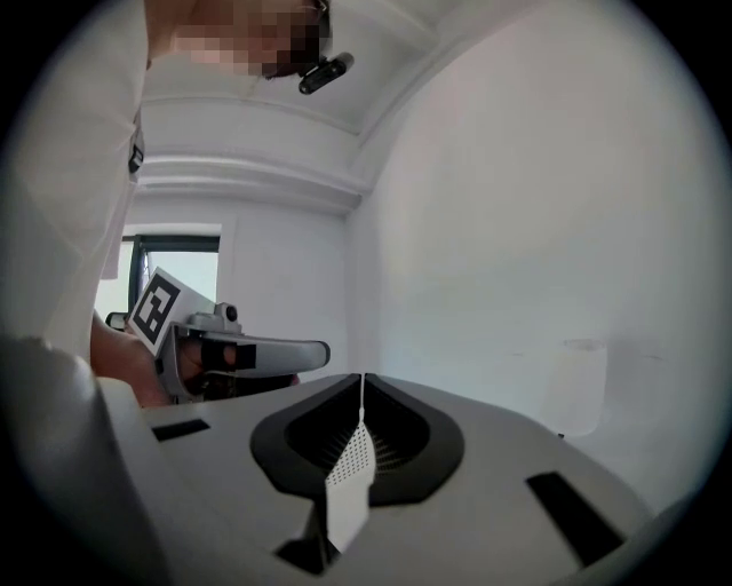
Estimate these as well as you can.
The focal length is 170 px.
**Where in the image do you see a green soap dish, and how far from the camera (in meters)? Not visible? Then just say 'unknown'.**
unknown

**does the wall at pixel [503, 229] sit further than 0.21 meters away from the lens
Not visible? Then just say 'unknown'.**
yes

